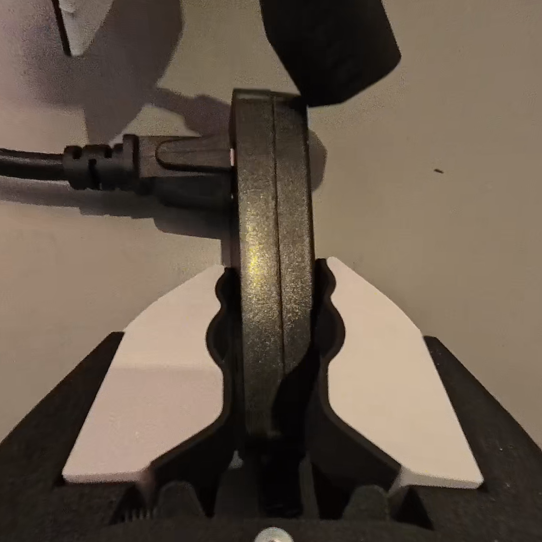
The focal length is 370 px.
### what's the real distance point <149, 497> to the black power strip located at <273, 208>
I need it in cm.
approx. 8.4 cm

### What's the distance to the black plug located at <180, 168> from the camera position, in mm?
approx. 124 mm

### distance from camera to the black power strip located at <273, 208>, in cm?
approx. 11.9 cm

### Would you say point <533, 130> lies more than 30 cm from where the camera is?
nope

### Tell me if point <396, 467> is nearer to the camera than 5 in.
yep

